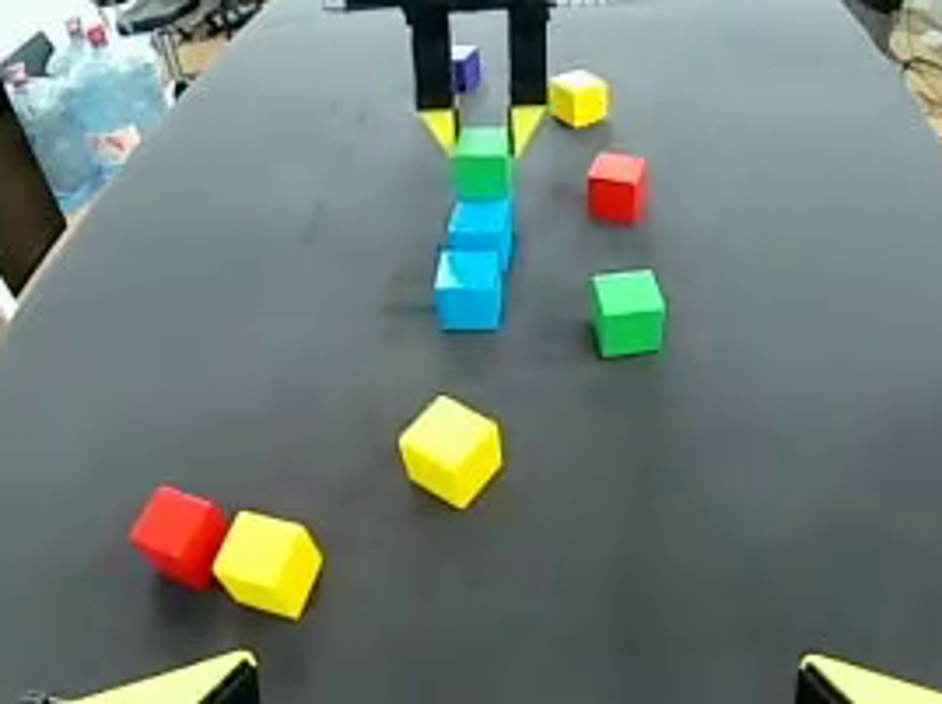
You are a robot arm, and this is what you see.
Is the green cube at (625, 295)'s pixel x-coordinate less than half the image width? no
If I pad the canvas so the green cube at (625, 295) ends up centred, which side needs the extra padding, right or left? right
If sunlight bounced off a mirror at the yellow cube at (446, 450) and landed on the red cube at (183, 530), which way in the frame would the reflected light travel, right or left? left
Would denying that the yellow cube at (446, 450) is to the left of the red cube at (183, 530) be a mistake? no
